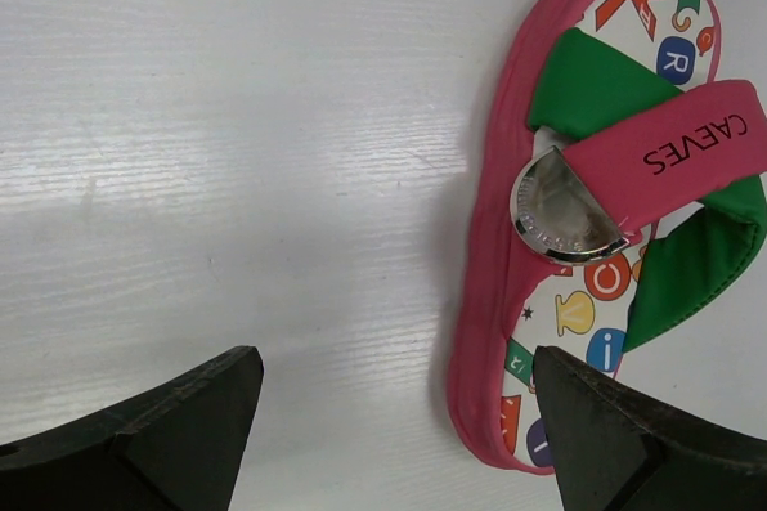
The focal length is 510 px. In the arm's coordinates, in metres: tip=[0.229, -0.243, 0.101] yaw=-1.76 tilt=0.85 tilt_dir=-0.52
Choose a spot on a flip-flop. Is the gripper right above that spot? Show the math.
Flip-flop: at (605, 62)
Going straight down, the gripper lands at: (336, 318)
Gap right in the picture ≈ 0.105 m
Gap up in the picture ≈ 0.109 m
Picture right, in the arm's axes = (cos(yaw), sin(yaw)) = (cos(-1.76), sin(-1.76)) = (-0.188, -0.982)
Picture up, in the arm's axes = (-sin(yaw), cos(yaw)) = (0.982, -0.188)
Move = gap right × picture right + gap up × picture up = 0.105 × (-0.188, -0.982) + 0.109 × (0.982, -0.188) = (0.087, -0.124) m
Target = tip + move = (0.229, -0.243) + (0.087, -0.124) = (0.316, -0.367) m
Distance to move = √(0.087² + (-0.124)²) = 0.151 m
Lined up (within 0.02 m)? 0.151 ≥ 0.02, so no
